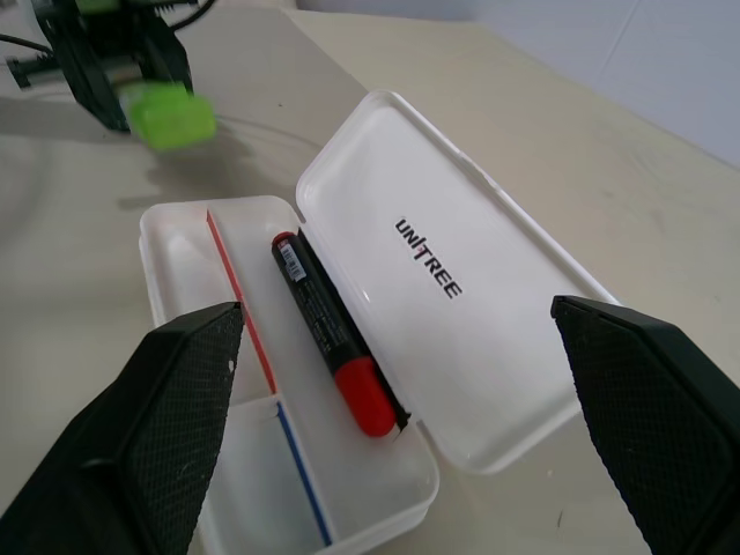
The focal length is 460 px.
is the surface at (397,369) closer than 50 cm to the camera yes
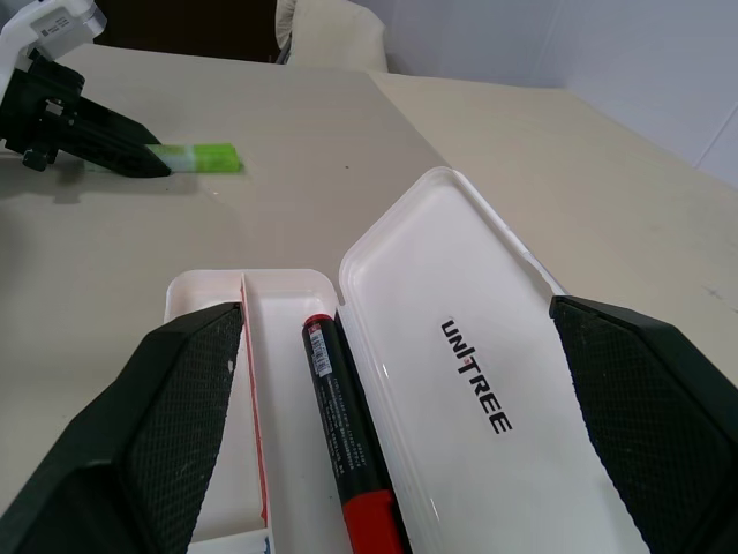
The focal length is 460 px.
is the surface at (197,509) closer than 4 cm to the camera no
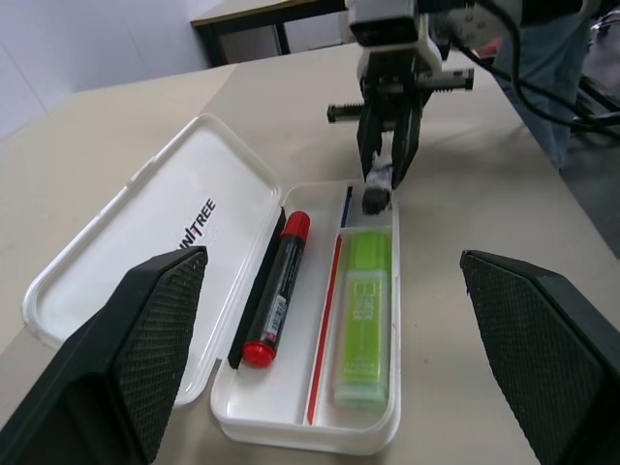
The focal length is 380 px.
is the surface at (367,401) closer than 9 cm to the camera no
